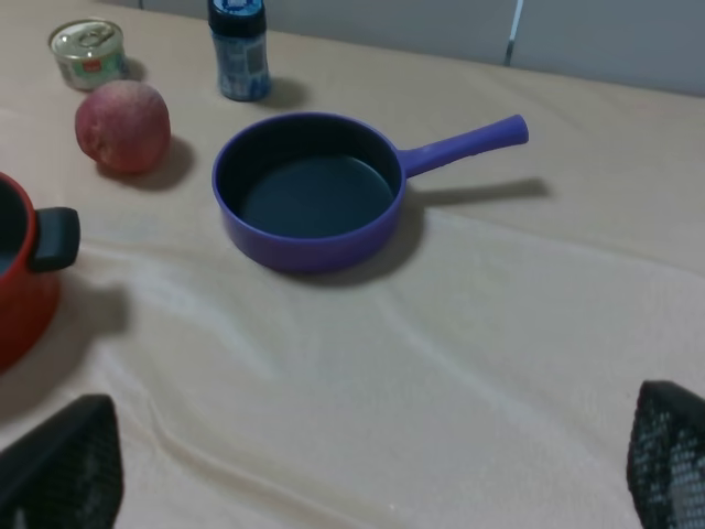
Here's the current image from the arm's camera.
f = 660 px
1. Looking at the image, how far left or right of the fingertips is the purple pan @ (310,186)?
left 3.5 cm
2. What is the depth gap between the gripper fingertips and the purple pan, along the approach direction only?
41.4 cm
